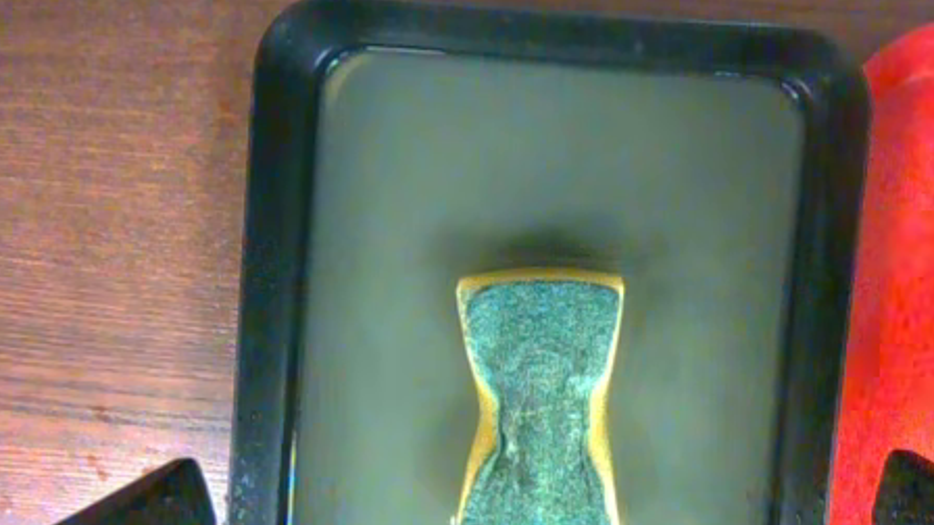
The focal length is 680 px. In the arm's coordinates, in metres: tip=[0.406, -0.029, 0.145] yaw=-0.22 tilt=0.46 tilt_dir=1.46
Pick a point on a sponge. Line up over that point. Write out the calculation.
Sponge: pixel (538, 313)
Spot straight below the gripper: (564, 358)
Gap right in the image ≈ -0.009 m
Gap up in the image ≈ 0.014 m
Image right, in the arm's axes = (cos(yaw), sin(yaw)) = (cos(-0.22), sin(-0.22)) = (0.976, -0.218)
Image up, in the arm's axes = (-sin(yaw), cos(yaw)) = (0.218, 0.976)
Move = gap right · image right + gap up · image up = -0.009 · (0.976, -0.218) + 0.014 · (0.218, 0.976) = (-0.006, 0.016) m
New position = tip + move = (0.406, -0.029) + (-0.006, 0.016) = (0.400, -0.013) m
Distance to move = √((-0.006)² + 0.016²) = 0.017 m
Already lined up (within 0.02 m)? 0.017 < 0.02, so yes
